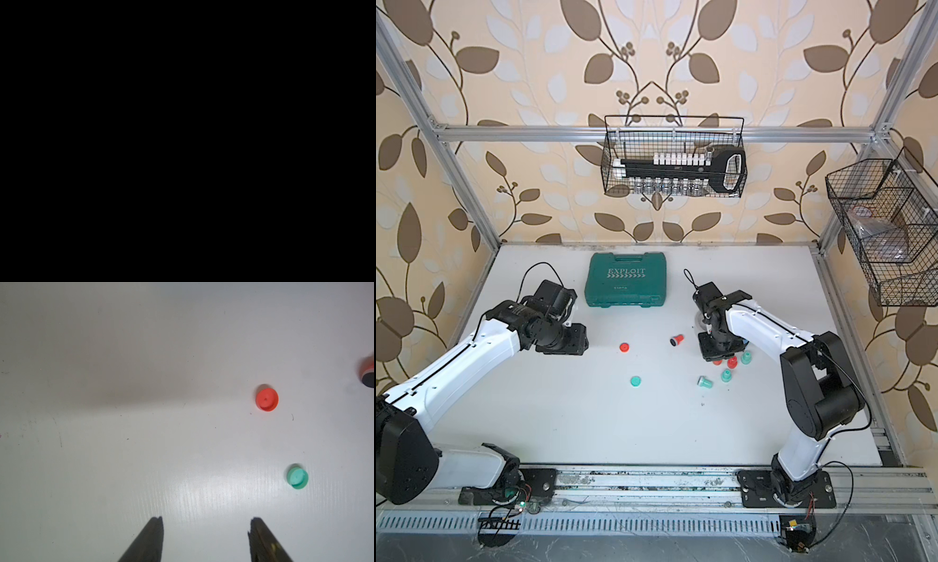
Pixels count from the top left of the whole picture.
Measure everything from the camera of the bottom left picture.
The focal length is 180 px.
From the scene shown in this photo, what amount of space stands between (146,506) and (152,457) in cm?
5.6

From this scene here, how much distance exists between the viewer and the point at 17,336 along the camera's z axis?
19.8 centimetres

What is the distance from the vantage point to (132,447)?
211 millimetres

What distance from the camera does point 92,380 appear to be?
20.3 cm

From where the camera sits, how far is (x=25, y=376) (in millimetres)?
202

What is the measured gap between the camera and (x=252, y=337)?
202mm

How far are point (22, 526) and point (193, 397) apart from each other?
234 millimetres

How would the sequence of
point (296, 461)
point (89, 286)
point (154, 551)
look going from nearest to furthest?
1. point (154, 551)
2. point (89, 286)
3. point (296, 461)

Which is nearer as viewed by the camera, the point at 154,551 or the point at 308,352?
the point at 154,551

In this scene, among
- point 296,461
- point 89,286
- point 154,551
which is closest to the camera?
point 154,551

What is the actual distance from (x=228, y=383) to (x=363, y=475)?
23.1 cm

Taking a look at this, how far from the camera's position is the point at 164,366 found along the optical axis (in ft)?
0.67

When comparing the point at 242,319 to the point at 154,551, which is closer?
the point at 154,551

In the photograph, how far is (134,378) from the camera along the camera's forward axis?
0.669ft

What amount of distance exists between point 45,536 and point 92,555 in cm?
5.6

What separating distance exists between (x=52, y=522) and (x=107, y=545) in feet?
0.21

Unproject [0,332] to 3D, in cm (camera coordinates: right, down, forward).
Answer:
(-18.1, -8.2, 19.8)

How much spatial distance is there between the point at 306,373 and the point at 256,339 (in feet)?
0.25

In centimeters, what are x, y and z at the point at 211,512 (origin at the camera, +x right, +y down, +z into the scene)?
(3.2, 10.8, 22.1)

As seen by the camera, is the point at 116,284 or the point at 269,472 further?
the point at 269,472

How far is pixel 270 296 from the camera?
19.8 centimetres

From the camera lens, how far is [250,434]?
21.3cm

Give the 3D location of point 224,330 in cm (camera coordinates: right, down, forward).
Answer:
(4.4, -9.8, 20.1)
